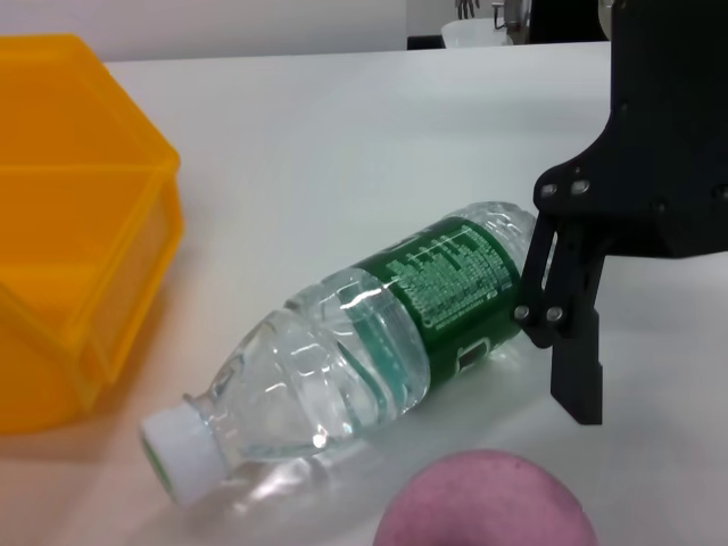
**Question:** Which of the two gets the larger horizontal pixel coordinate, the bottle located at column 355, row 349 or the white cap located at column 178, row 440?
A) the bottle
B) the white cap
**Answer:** A) the bottle

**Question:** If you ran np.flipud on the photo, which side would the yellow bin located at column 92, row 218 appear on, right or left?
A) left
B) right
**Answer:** A) left

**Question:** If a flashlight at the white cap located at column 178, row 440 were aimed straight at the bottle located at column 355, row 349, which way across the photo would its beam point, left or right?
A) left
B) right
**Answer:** B) right

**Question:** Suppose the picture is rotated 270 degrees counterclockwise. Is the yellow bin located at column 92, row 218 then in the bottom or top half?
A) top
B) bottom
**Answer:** A) top

